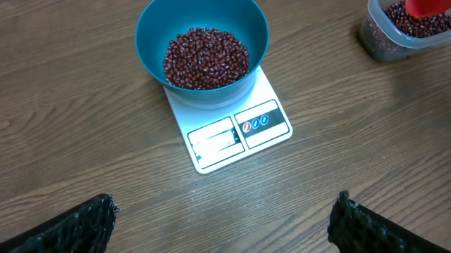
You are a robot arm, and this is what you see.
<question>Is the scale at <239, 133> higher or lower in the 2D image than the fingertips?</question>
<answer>higher</answer>
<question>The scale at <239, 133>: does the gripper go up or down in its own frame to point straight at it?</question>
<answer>down</answer>
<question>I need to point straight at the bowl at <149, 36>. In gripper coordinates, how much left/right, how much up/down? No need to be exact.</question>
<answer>10 centimeters to the left, 5 centimeters up</answer>
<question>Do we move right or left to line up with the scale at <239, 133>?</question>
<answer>right</answer>
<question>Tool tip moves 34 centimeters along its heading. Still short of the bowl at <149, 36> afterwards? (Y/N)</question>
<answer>N</answer>
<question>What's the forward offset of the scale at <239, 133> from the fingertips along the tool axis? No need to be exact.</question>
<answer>22 centimeters</answer>
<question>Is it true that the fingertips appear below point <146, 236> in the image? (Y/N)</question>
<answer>N</answer>
